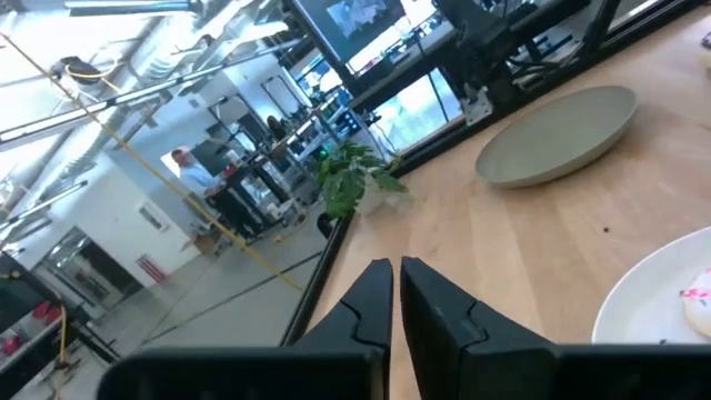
Q: In gripper-forward terms, how far away is the white plate seen at x=640, y=316 from the tips? (Unit: mm)
A: Around 88 millimetres forward.
Q: need to line up on the white plate seen at x=640, y=316, how much each way
(Unit: mm)
A: 165 millimetres to the right and 86 millimetres down, then it's aligned.
